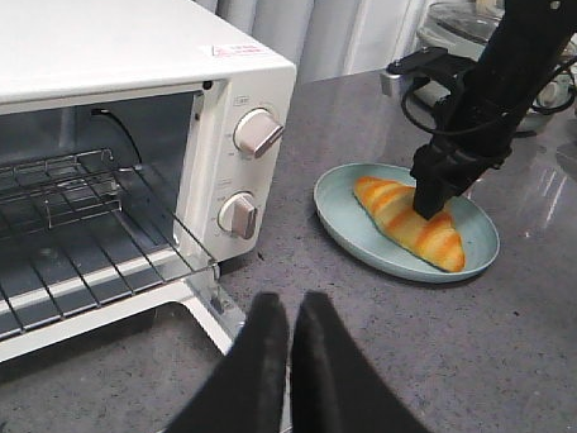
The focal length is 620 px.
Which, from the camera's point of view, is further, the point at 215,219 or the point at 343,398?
the point at 215,219

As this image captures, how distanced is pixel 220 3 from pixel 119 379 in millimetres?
476

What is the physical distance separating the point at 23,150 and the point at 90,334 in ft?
0.69

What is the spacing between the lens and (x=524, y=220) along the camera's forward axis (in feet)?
2.29

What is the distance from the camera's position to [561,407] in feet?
1.60

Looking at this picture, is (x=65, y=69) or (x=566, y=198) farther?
(x=566, y=198)

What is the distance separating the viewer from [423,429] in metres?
0.07

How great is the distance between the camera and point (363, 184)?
65.8 centimetres

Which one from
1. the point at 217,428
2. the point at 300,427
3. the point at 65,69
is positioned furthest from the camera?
the point at 65,69

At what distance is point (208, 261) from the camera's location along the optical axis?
1.613ft

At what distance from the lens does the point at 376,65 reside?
3.280 feet

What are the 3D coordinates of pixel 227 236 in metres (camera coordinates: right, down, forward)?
(-0.048, 0.015, 0.494)

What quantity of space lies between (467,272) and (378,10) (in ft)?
1.69

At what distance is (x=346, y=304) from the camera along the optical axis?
21.23 inches

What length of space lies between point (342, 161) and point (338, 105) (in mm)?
152

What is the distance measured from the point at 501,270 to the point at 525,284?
2.5 centimetres

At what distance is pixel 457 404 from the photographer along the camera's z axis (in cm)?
47.4

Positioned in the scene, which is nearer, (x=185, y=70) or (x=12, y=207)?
(x=185, y=70)

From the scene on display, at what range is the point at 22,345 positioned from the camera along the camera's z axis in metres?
0.43

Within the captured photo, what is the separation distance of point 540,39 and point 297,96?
44.2cm

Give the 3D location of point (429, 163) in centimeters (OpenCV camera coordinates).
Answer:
(12.7, -4.7, 55.8)

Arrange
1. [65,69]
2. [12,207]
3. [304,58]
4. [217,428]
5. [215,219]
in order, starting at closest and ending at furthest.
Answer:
1. [217,428]
2. [65,69]
3. [215,219]
4. [12,207]
5. [304,58]

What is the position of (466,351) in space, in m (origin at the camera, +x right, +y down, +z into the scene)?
(0.144, 0.108, 0.519)
